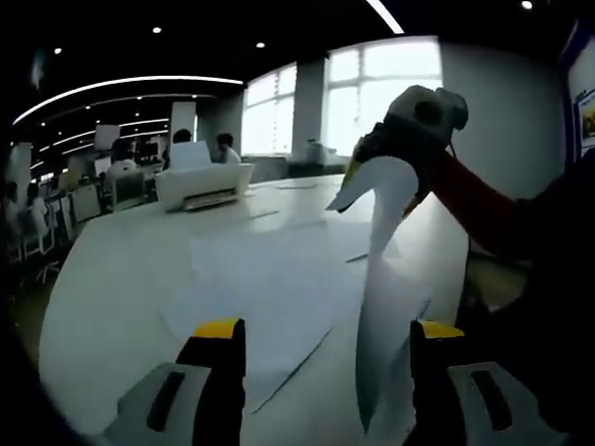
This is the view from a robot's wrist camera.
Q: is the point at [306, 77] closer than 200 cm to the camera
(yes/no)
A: No
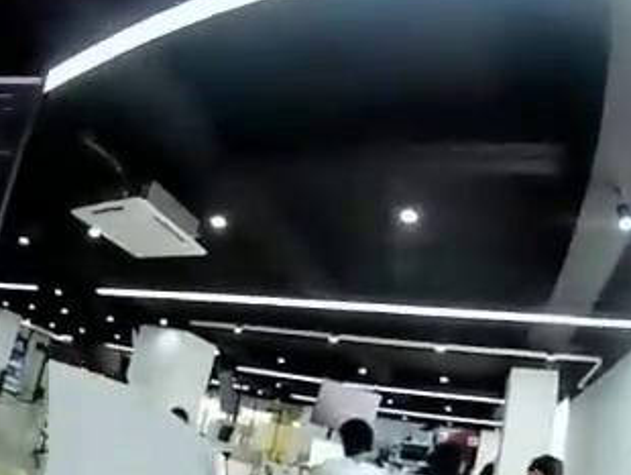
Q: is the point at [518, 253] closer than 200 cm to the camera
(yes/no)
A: No
